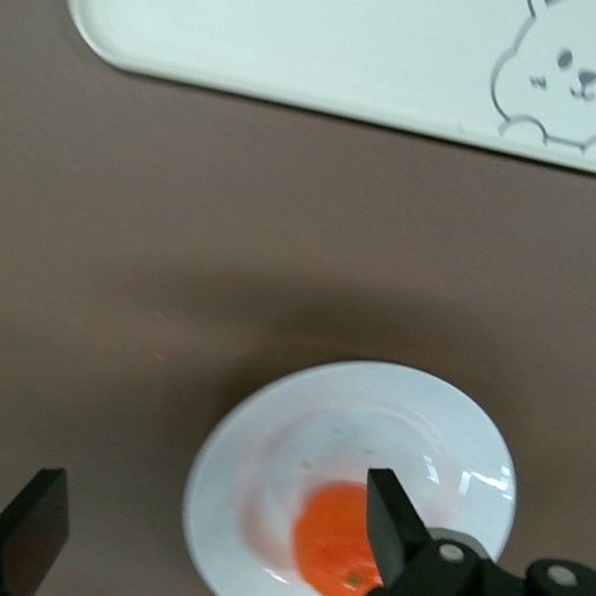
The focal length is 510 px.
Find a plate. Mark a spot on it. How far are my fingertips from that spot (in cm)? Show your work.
Where the fingertips would meet: pixel (218, 479), depth: about 16.4 cm
Plate: pixel (329, 422), depth: about 33.3 cm
Ahead = object depth - fingertip depth = 33.3 - 16.4 = 16.9 cm
Right of the fingertips: about 6.2 cm
Down from the fingertips: about 2.6 cm
Distance = sqrt(ahead^2 + right^2 + down^2) = sqrt(16.9^2 + 6.2^2 + 2.6^2) = 18.2 cm
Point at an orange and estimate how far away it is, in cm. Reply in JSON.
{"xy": [334, 557], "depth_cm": 32.6}
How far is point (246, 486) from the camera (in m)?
0.351
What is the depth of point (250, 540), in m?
0.363
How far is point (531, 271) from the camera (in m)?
0.339
